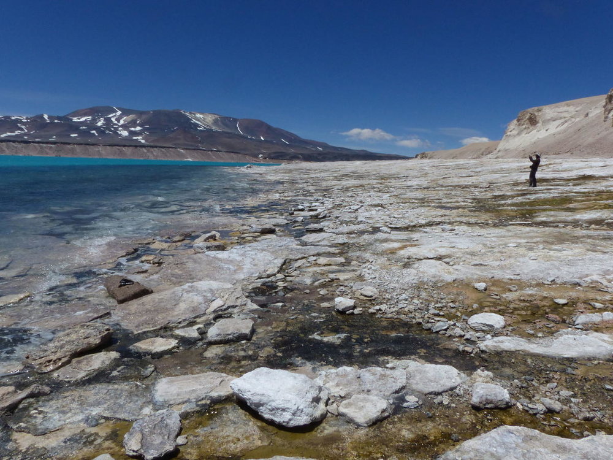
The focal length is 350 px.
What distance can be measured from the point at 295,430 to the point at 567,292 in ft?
16.8

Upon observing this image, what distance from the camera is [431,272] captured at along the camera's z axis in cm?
687

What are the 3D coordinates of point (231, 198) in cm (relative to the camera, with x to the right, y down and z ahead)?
(-509, -214, 2345)

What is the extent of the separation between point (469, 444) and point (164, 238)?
10.9 meters

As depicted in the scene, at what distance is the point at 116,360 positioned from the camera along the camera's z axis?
4.42m

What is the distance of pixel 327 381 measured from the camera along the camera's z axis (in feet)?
12.4

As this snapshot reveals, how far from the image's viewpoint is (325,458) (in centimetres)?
280

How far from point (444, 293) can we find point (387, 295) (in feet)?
3.22

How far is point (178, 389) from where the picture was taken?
3705 millimetres

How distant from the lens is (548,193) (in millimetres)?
16969

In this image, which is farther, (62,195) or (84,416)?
(62,195)

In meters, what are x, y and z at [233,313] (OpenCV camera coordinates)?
(-1.23, 1.40, 5.82)

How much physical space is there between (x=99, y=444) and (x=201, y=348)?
5.73ft

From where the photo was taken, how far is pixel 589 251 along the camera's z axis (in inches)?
286

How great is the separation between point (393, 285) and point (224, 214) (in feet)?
38.1

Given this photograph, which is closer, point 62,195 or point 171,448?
point 171,448

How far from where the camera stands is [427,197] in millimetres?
19500

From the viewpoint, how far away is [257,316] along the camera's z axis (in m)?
5.66

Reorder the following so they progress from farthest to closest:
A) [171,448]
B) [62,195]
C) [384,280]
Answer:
[62,195]
[384,280]
[171,448]

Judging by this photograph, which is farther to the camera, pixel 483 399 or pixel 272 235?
pixel 272 235

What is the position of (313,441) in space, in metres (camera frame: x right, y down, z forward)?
(0.06, 1.83, 2.98)

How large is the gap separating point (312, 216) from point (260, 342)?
401 inches

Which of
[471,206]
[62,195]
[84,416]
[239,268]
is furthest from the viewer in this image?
[62,195]
